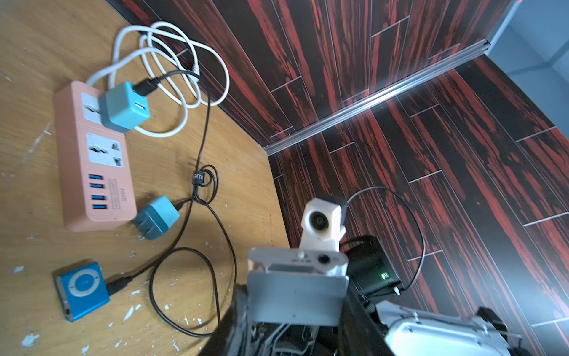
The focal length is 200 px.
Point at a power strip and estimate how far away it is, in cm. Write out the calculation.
Pixel: (97, 192)
Edges: (88, 86), (101, 229)
Span in the image = sqrt((101 - 88)^2 + (229 - 86)^2) = 144 px
Real span ≈ 16.0 cm
Distance from the camera = focal length * real span / span in the image = 200 * 16.0 / 144 = 22.2 cm
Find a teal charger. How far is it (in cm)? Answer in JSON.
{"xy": [123, 105], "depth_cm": 23.1}
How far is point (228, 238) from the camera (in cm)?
42.7
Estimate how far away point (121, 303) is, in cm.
21.8
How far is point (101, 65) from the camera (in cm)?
29.3
